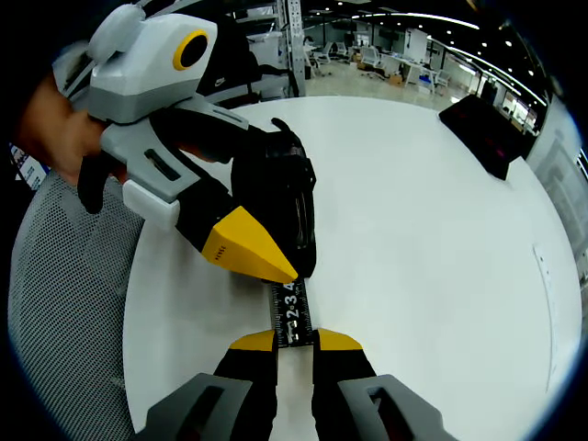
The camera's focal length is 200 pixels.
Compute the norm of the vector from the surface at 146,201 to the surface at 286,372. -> I get 13.1 cm.
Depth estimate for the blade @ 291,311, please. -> Approximately 11.0 cm.
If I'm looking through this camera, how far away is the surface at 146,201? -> Approximately 6.8 cm.
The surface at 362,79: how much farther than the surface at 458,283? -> By about 260.8 cm.
